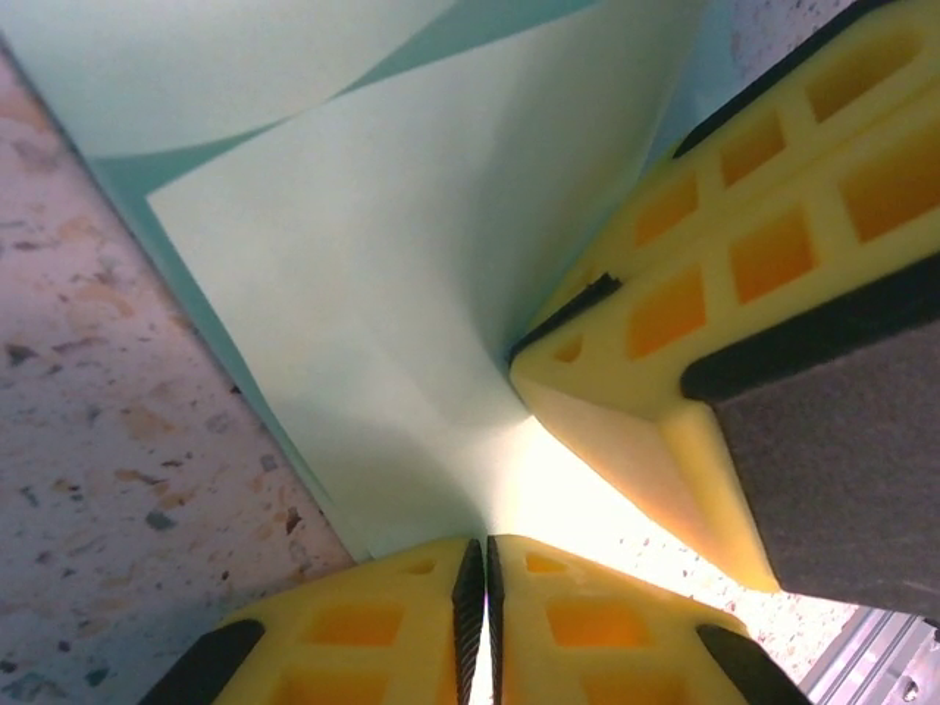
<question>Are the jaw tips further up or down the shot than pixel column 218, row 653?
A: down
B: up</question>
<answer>B</answer>
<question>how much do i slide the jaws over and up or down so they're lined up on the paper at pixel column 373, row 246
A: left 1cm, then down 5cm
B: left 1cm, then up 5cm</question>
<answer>B</answer>
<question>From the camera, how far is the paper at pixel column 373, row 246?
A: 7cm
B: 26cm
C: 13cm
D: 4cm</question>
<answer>A</answer>
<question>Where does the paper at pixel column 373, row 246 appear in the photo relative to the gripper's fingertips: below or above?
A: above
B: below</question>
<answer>A</answer>
